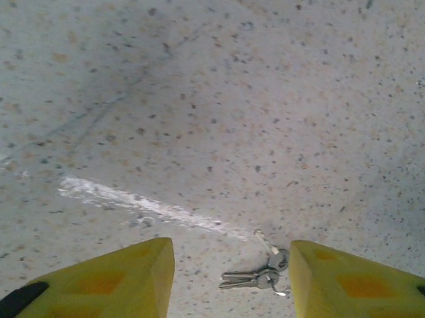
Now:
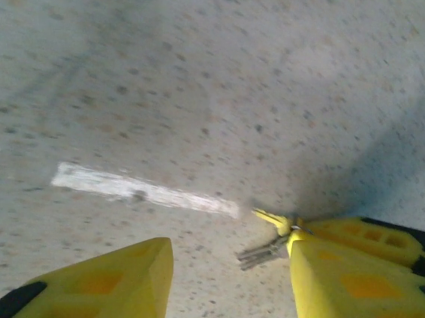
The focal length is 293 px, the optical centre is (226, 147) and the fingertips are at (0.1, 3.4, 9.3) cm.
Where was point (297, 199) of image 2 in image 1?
[288, 232]
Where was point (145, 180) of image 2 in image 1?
[153, 209]
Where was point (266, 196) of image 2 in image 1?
[260, 227]
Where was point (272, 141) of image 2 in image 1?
[269, 180]
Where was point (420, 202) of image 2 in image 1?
[405, 240]
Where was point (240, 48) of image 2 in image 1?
[245, 100]
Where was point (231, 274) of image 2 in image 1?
[224, 299]
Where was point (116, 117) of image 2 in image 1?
[133, 153]
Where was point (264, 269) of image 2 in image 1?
[255, 295]
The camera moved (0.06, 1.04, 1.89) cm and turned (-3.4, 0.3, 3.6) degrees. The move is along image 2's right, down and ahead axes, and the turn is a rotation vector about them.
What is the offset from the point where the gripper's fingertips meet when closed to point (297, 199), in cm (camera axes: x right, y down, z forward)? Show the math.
In image 1: (288, 232)
Lens distortion: small, but the parallax is too slight for a reliable depth
Estimated depth ≈ 17.3 cm
Right of the camera = (x − centre x) × depth / focal length = (297 − 226) × 17.3 / 293 = 4.2 cm
Down from the camera = (y − centre y) × depth / focal length = (199 − 147) × 17.3 / 293 = 3.1 cm
From the fingertips = (right, down, depth) − fingertips = (4.2, 3.1, 17.3) − (0.1, 3.4, 9.3) = (4.1, -0.3, 8.0) cm
Is that point where the fingertips would close? no
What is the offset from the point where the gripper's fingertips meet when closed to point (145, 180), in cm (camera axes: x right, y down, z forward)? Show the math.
In image 1: (153, 209)
Lens distortion: small
Corrected for the turn = (153, 209) rotated by (3.4, -0.3, -3.6) degrees = (156, 196)
Parallax in y = 196 − 180 = 16 px
Pixels from centre = 196 − 147 = 49 px
Depth = (focal length × move down − pixels from centre × move ahead) / parallax = (293 × 1.04 − 49 × 1.89) / 16 = (304.72 − 92.61) / 16 = 212.11 / 16 = 13.3 cm
Right of the camera = (x − centre x) × depth / focal length = (145 − 226) × 13.3 / 293 = -3.7 cm
Down from the camera = (y − centre y) × depth / focal length = (180 − 147) × 13.3 / 293 = 1.5 cm
From the fingertips = (right, down, depth) − fingertips = (-3.7, 1.5, 13.3) − (0.1, 3.4, 9.3) = (-3.8, -1.9, 4.0) cm
Is that point where the fingertips would close? no
